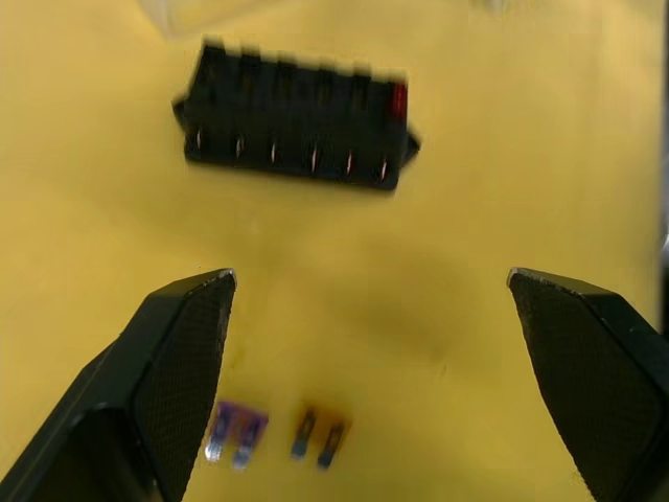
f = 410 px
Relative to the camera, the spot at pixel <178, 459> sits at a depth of 6.8 centimetres.
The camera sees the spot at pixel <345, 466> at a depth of 13.2 centimetres.
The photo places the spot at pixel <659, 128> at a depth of 24.2 centimetres.
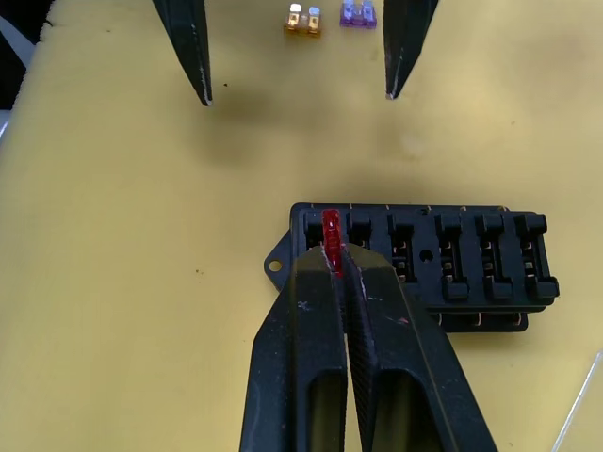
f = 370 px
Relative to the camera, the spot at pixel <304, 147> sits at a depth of 17.2 centimetres.
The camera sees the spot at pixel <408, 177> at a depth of 17.3 centimetres.
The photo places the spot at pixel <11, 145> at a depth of 16.6 centimetres.
